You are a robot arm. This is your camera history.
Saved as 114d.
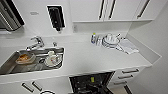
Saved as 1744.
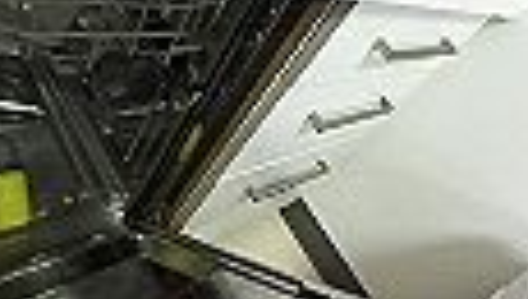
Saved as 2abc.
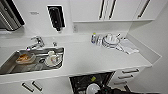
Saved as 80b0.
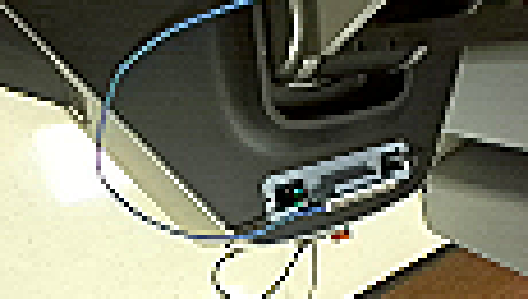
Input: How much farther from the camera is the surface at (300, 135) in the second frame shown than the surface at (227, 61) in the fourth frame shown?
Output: 377 mm
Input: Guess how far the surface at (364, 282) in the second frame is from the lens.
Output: about 1179 mm
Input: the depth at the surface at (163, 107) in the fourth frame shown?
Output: about 404 mm
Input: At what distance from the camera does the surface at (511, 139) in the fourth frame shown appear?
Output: about 822 mm
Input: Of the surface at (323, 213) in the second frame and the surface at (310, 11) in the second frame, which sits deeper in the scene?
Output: the surface at (323, 213) in the second frame
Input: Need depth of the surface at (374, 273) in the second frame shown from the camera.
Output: about 1153 mm
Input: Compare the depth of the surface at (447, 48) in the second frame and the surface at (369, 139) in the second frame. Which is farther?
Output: the surface at (369, 139) in the second frame
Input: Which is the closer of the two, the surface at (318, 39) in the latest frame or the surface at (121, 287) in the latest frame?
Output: the surface at (318, 39) in the latest frame
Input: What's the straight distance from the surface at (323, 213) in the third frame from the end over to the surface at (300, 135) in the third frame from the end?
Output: about 515 mm
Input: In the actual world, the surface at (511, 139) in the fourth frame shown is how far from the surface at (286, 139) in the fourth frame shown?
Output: about 609 mm
